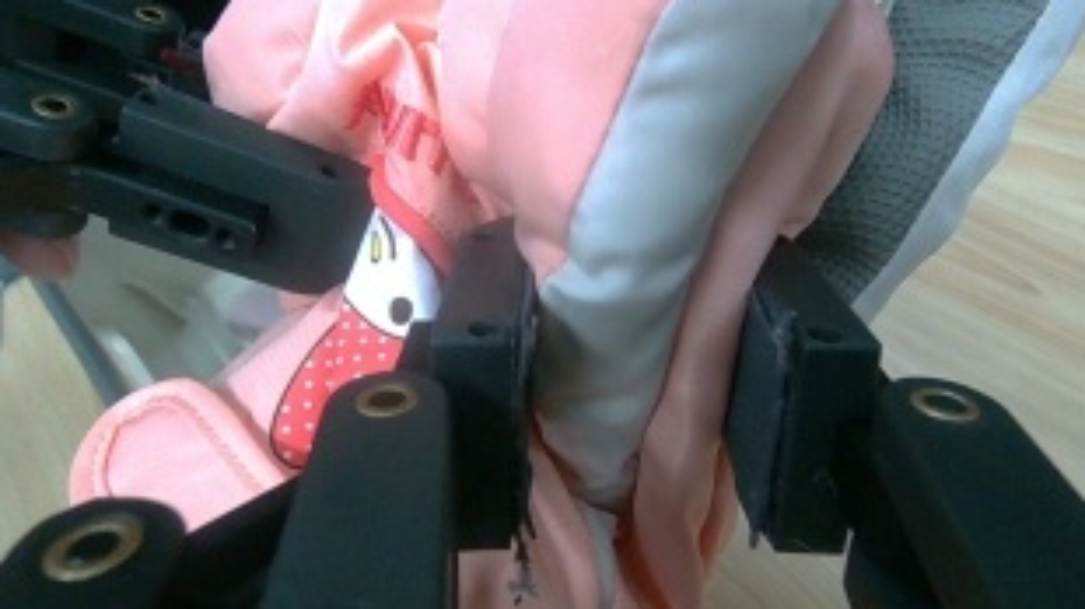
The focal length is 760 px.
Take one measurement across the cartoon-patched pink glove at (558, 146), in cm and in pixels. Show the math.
Real size: about 9.3 cm
Endpoints: (230, 8), (868, 278)
Apparent size = sqrt((868 - 230)^2 + (278 - 8)^2) = 693 px
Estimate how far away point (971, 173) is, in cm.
9.9
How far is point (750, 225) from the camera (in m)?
0.08
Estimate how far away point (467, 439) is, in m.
0.07
